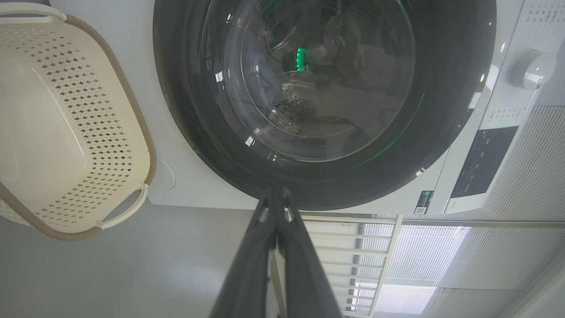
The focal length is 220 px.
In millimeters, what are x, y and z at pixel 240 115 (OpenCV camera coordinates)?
(-74, -66, 374)

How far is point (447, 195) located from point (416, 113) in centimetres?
22.5

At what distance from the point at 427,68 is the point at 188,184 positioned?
49.0 cm

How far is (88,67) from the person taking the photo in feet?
1.088

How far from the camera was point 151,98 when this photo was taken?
15.10 inches

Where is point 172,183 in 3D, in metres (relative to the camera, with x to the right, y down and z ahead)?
(-0.252, 0.070, 0.491)

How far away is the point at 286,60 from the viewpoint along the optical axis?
13.62 inches

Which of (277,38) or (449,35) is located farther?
(277,38)

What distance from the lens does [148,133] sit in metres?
0.406

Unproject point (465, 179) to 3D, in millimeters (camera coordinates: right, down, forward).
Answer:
(347, 50, 402)

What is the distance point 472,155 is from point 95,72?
656mm

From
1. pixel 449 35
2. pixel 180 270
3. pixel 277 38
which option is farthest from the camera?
pixel 180 270

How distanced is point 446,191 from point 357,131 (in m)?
0.235

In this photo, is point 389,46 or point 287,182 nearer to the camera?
point 389,46

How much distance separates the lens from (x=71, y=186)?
38.3 cm

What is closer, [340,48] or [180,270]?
[340,48]

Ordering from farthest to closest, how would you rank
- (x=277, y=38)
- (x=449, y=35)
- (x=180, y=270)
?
(x=180, y=270) > (x=277, y=38) > (x=449, y=35)

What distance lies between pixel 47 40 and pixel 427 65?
1.712ft

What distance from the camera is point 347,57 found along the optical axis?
1.072 ft

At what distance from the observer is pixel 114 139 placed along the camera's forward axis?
0.402m

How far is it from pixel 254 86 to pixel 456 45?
0.937ft

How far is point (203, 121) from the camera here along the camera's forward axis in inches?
13.80

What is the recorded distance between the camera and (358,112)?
35.4cm
